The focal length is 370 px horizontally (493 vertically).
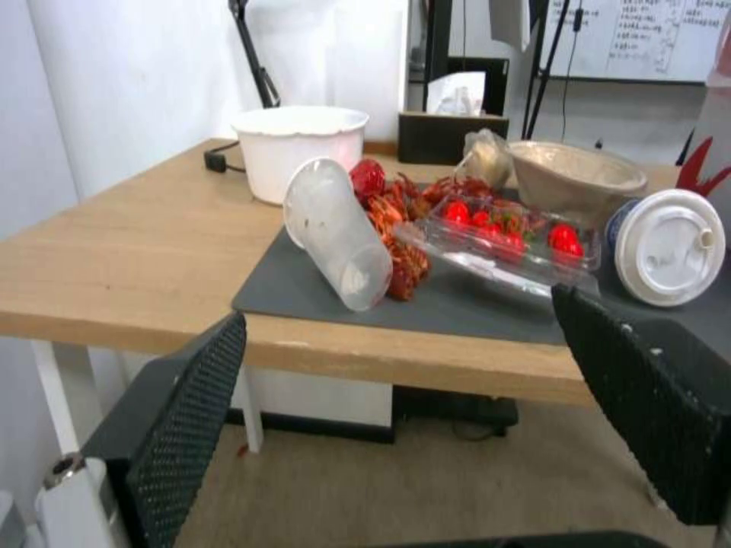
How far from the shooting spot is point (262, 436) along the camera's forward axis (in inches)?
46.00

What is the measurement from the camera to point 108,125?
3.030 ft

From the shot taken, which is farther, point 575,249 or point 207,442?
point 575,249

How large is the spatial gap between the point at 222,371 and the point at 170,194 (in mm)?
585

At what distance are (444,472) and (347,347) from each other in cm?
92.6

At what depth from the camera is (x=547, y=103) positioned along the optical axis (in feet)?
8.69

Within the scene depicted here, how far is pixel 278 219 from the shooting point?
53.1 centimetres

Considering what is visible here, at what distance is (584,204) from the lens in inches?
18.91

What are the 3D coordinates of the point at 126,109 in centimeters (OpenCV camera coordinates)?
(-60.3, -31.9, 90.8)

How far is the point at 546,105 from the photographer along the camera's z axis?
265.4cm

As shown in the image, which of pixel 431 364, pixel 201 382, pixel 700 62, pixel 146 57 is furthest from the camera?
pixel 700 62

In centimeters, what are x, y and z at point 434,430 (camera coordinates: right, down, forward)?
(22.3, 37.6, 123.2)

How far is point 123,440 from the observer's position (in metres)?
0.07

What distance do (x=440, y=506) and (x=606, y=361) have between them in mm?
1053

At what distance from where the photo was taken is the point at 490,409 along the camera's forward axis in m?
1.22

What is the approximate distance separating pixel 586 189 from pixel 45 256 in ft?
2.14

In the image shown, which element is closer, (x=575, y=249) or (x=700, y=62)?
(x=575, y=249)

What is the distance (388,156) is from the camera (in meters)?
0.83

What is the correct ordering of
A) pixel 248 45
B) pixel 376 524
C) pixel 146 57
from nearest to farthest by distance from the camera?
pixel 248 45, pixel 146 57, pixel 376 524

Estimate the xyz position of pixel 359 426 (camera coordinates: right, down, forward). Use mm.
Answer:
(-25, 349, 1175)

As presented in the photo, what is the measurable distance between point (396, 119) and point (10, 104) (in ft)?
2.69

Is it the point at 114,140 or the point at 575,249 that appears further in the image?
the point at 114,140

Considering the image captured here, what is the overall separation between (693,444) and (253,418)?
1.16 m
